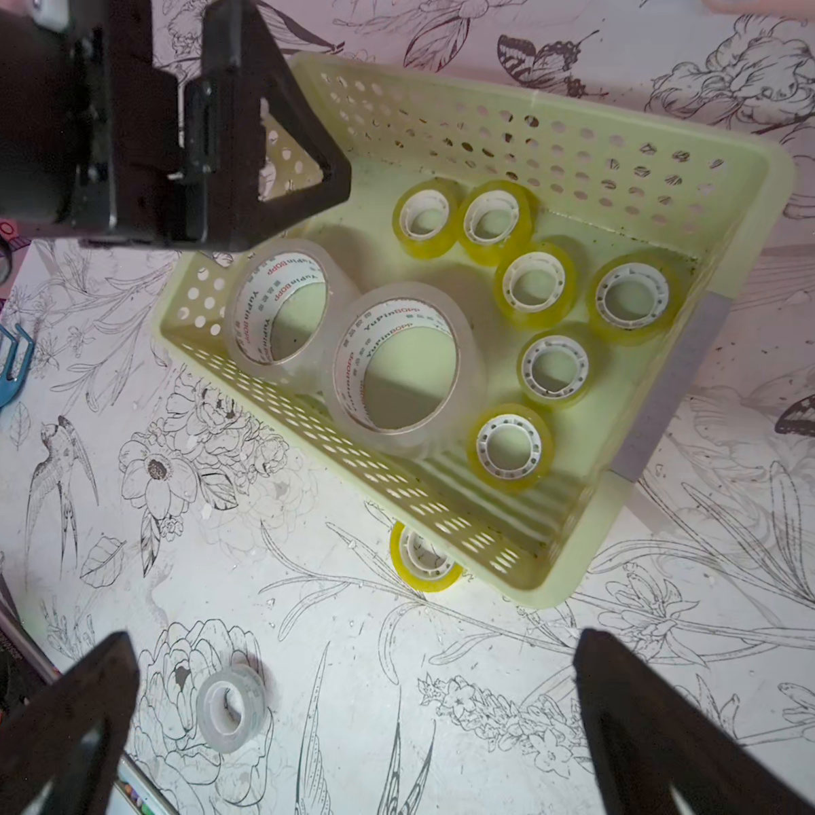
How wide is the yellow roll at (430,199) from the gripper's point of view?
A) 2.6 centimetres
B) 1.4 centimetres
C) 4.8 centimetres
C
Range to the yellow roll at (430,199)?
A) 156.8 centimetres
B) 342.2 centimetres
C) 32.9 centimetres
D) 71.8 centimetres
C
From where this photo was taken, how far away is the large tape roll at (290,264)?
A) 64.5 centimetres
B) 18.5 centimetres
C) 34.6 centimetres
C
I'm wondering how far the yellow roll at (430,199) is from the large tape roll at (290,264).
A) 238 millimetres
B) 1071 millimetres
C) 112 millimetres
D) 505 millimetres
C
